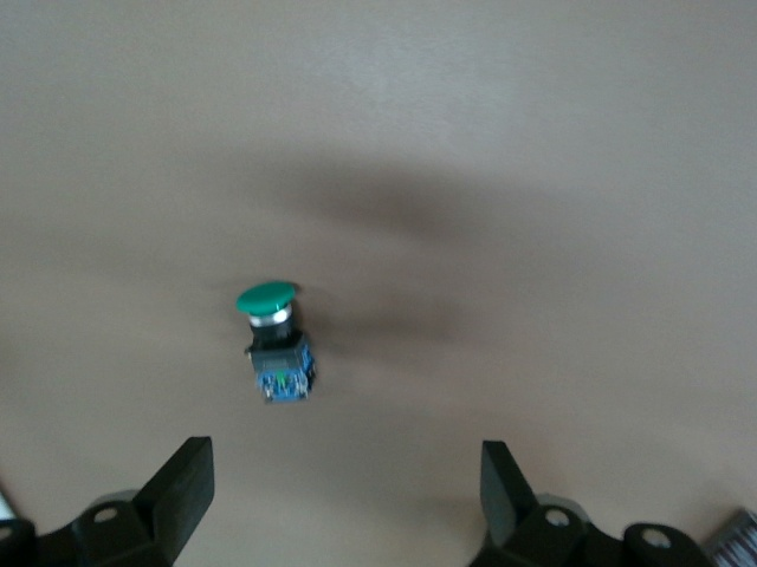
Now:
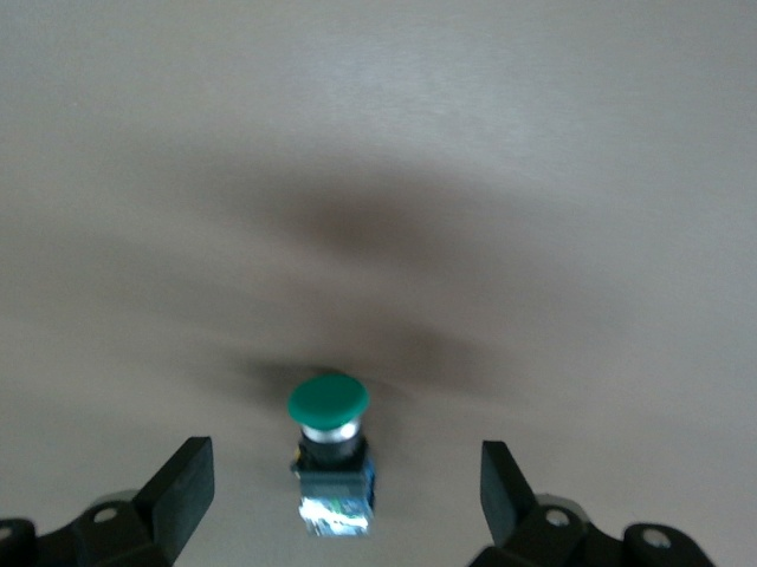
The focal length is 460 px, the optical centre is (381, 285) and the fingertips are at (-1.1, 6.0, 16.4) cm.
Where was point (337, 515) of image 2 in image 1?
[282, 385]
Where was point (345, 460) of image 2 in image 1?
[282, 340]
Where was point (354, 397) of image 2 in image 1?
[284, 292]
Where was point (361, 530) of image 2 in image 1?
[303, 396]
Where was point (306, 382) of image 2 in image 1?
[256, 286]
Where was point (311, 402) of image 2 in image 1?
[253, 297]
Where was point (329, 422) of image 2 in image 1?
[265, 309]
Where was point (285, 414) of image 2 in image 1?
[235, 308]
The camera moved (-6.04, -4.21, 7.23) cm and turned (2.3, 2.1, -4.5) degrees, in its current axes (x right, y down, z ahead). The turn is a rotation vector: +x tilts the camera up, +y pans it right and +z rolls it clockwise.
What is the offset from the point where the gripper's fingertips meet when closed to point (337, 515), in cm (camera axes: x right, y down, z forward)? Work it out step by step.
In image 1: (282, 385)
Lens distortion: small
With the camera's turn undone = (282, 385) rotated by (-2.3, -2.1, 4.5) degrees = (255, 397)
Disparity in y = 397 − 515 = -118 px
Pixels from centre = 397 − 285 = 112 px
Depth = (focal length × move down − pixels from centre × move ahead) / disparity = (460 × (-4.21) − 112 × 7.23) / (-118) = (-1936.6 − 809.76) / (-118) = -2746.36 / (-118) = 23.3 cm
Right of the camera ≈ -2.2 cm
Down from the camera ≈ 11.8 cm
Offset = (right, down, depth) − fingertips = (-2.2, 11.8, 23.3) − (-1.1, 6.0, 16.4) = (-1.1, 5.8, 6.9) cm
Is that point where the fingertips would close? no
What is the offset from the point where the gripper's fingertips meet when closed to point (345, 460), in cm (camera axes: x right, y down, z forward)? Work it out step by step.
In image 1: (282, 340)
Lens distortion: small
With the camera's turn undone = (282, 340) rotated by (-2.3, -2.1, 4.5) degrees = (259, 351)
Disparity in y = 351 − 460 = -109 px
Pixels from centre = 351 − 285 = 66 px
Depth = (focal length × move down − pixels from centre × move ahead) / disparity = (460 × (-4.21) − 66 × 7.23) / (-109) = (-1936.6 − 477.18) / (-109) = -2413.78 / (-109) = 22.1 cm
Right of the camera = (x − centre x) × depth / focal length = (345 − 381) × 22.1 / 460 = -1.7 cm
Down from the camera = (y − centre y) × depth / focal length = (460 − 285) × 22.1 / 460 = 8.4 cm
Offset = (right, down, depth) − fingertips = (-1.7, 8.4, 22.1) − (-1.1, 6.0, 16.4) = (-0.6, 2.4, 5.7) cm
Is that point where the fingertips would close? no
